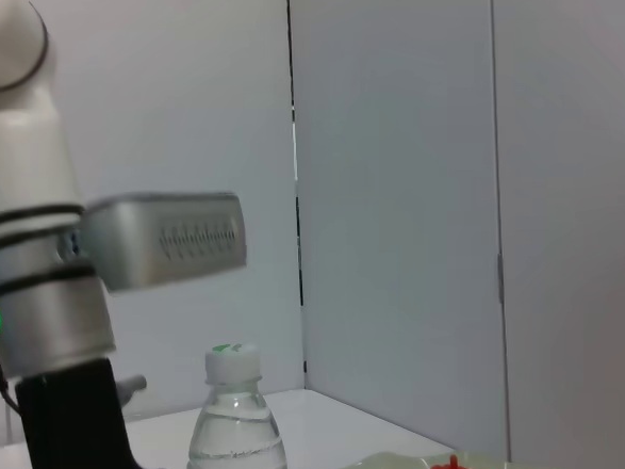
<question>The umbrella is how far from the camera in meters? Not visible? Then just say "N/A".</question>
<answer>N/A</answer>
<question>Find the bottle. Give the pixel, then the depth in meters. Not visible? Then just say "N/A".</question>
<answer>[235, 430], 0.376 m</answer>
